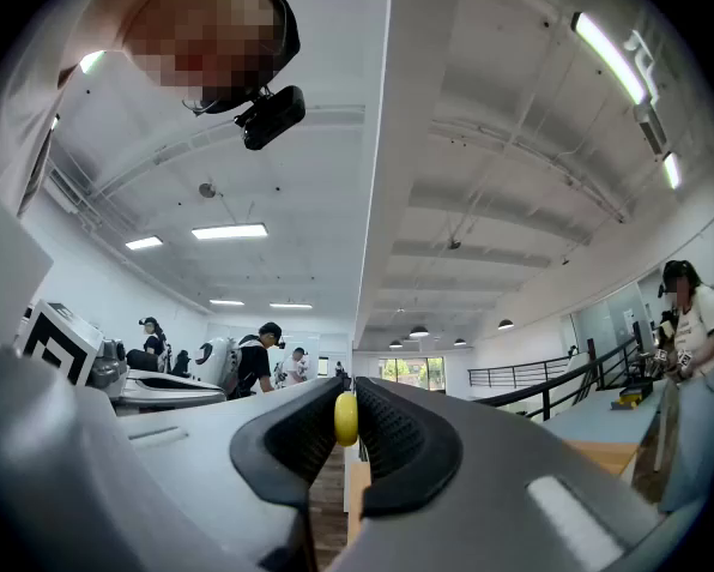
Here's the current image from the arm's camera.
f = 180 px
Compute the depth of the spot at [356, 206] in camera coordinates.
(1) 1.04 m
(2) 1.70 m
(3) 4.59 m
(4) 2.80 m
4
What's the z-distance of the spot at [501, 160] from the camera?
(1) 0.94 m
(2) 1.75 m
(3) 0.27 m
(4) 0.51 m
2
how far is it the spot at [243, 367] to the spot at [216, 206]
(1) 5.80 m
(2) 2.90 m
2
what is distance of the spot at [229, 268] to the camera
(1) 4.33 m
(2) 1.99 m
1
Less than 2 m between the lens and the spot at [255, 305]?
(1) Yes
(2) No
2
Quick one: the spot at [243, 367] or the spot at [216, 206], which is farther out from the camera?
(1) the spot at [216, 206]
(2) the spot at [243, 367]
1
